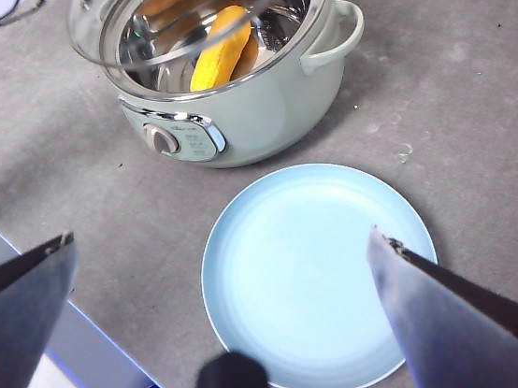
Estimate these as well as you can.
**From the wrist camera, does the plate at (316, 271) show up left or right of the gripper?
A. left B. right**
B.

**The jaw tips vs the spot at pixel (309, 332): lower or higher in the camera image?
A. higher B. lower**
A.

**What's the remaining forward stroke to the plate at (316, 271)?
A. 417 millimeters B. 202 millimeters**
B.

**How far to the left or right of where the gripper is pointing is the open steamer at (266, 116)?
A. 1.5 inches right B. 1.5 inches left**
A.

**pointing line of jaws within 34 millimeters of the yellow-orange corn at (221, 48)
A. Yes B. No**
A.

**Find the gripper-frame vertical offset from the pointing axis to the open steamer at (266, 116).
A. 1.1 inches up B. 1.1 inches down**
B.

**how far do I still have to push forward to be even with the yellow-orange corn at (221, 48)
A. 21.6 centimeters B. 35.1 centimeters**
B.

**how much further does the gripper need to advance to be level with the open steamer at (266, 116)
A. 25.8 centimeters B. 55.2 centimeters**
A.

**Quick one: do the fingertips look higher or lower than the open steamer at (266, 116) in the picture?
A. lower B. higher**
A.

